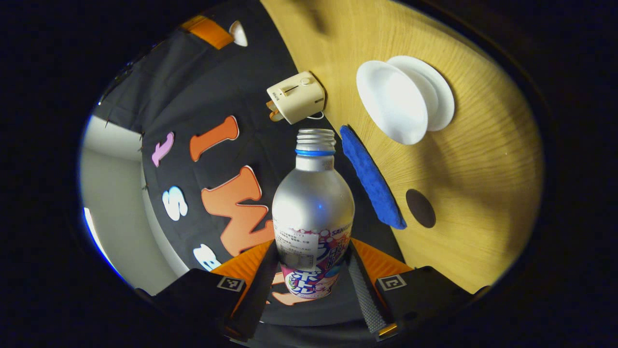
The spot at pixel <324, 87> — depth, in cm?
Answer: Estimated at 28.5 centimeters.
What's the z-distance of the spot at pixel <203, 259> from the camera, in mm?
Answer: 427 millimeters from the camera.
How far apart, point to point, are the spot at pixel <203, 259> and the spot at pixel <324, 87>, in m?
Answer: Best guess: 0.772 meters.
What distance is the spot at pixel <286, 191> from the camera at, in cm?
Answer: Roughly 9.4 centimeters.
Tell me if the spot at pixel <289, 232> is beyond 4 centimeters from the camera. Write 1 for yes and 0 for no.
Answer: 1
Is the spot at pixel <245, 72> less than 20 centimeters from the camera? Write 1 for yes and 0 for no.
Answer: 0
